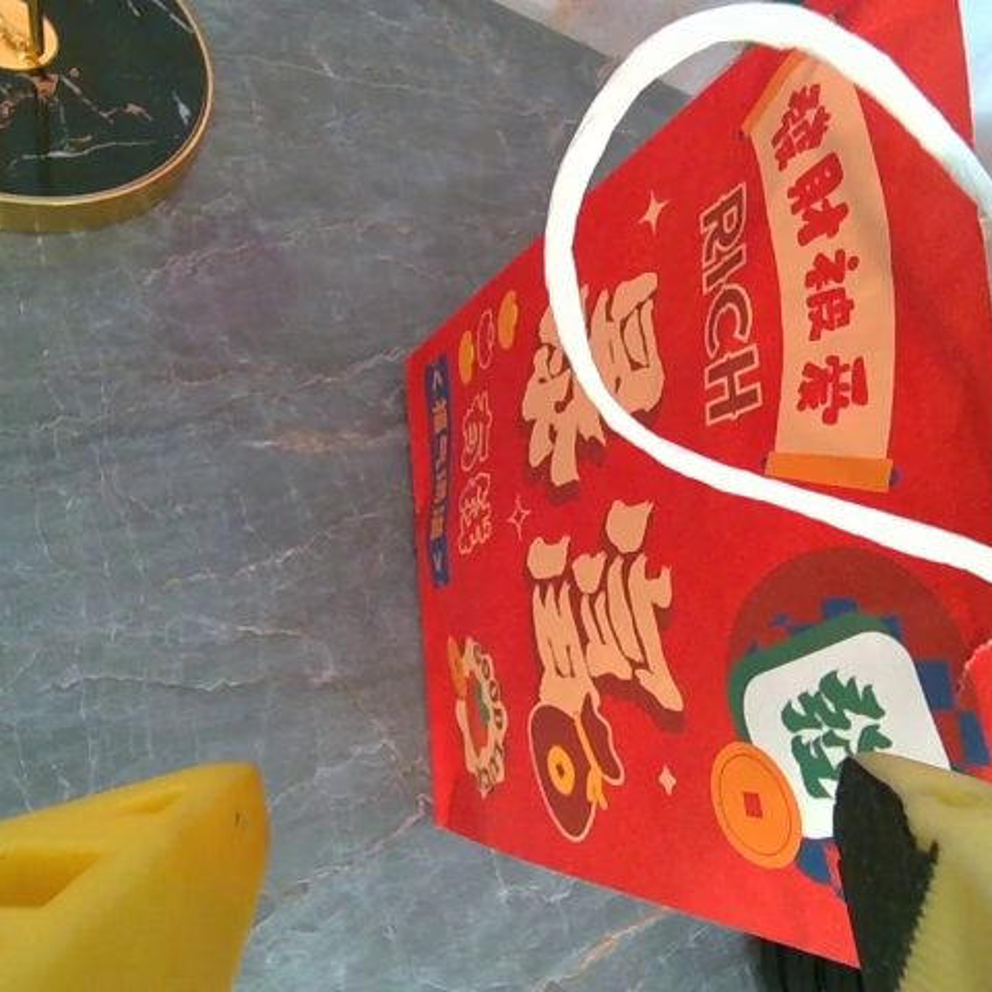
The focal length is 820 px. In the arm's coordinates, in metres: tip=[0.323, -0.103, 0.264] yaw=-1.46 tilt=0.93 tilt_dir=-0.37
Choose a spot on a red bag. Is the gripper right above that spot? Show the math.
Red bag: at (662, 656)
Going straight down, the gripper lands at: (193, 790)
Error right in the image ≈ 0.077 m
Error up in the image ≈ 0.032 m
Image right, in the arm's axes = (cos(yaw), sin(yaw)) = (cos(-1.46), sin(-1.46)) = (0.111, -0.994)
Image up, in the arm's axes = (-sin(yaw), cos(yaw)) = (0.994, 0.111)
Move = error right * image right + error up * image up = 0.077 * (0.111, -0.994) + 0.032 * (0.994, 0.111) = (0.040, -0.073) m
New position = tip + move = (0.323, -0.103) + (0.040, -0.073) = (0.363, -0.176) m
Distance to move = sqrt(0.040^2 + (-0.073)^2) = 0.083 m
Lined up (within 0.02 m)? 0.083 >= 0.02, so no
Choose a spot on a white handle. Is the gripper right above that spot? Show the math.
White handle: at (984, 563)
Going straight down, the gripper lands at: (193, 790)
Error right in the image ≈ 0.075 m
Error up in the image ≈ 0.035 m
Image right, in the arm's axes = (cos(yaw), sin(yaw)) = (cos(-1.46), sin(-1.46)) = (0.111, -0.994)
Image up, in the arm's axes = (-sin(yaw), cos(yaw)) = (0.994, 0.111)
Move = error right * image right + error up * image up = 0.075 * (0.111, -0.994) + 0.035 * (0.994, 0.111) = (0.043, -0.071) m
New position = tip + move = (0.323, -0.103) + (0.043, -0.071) = (0.366, -0.174) m
Distance to move = sqrt(0.043^2 + (-0.071)^2) = 0.083 m
Lined up (within 0.02 m)? 0.083 >= 0.02, so no
